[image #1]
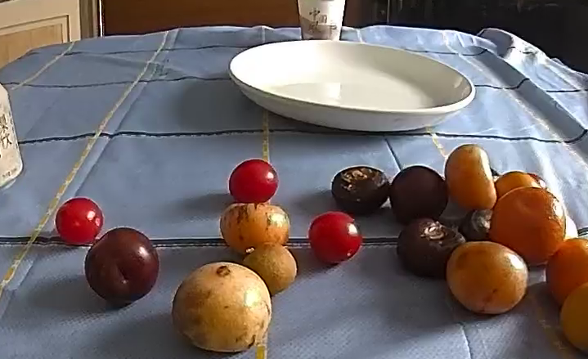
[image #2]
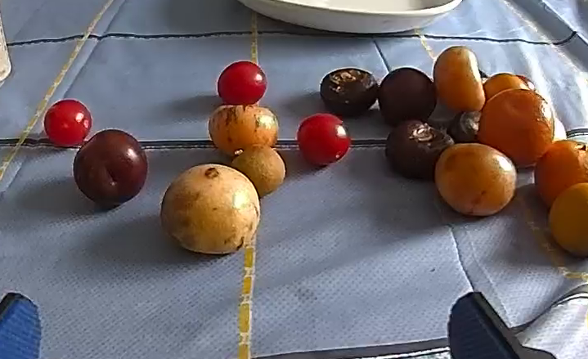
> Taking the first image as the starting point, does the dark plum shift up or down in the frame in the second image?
up
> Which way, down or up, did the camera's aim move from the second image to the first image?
up
